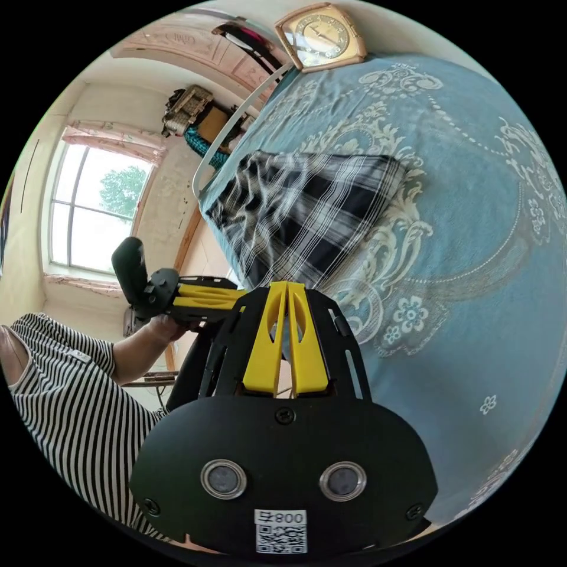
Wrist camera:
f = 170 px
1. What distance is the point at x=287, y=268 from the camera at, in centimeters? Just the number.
31.4
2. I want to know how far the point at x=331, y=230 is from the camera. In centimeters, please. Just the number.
26.3
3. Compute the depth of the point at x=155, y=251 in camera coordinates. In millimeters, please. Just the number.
2950
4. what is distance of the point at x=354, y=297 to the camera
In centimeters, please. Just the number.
22.8
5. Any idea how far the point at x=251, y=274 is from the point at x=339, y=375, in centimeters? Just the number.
33.4
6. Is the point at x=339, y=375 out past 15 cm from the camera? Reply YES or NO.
NO
